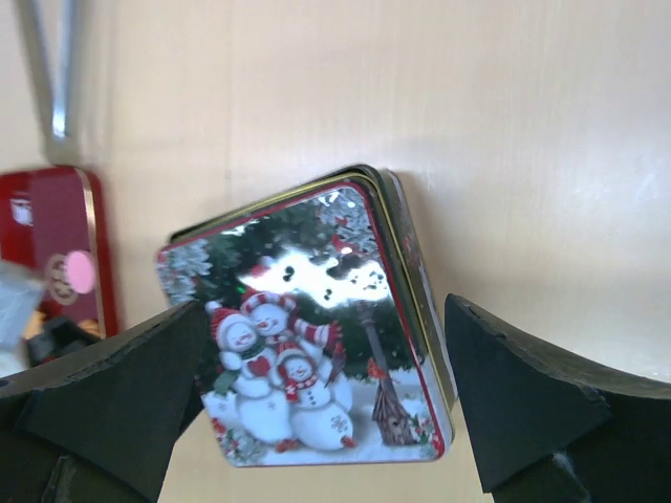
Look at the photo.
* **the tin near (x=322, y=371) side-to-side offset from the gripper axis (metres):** 0.004 to the left
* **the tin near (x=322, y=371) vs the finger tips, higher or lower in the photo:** lower
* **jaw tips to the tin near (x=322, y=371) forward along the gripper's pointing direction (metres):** 0.023
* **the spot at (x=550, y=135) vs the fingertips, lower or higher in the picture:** higher
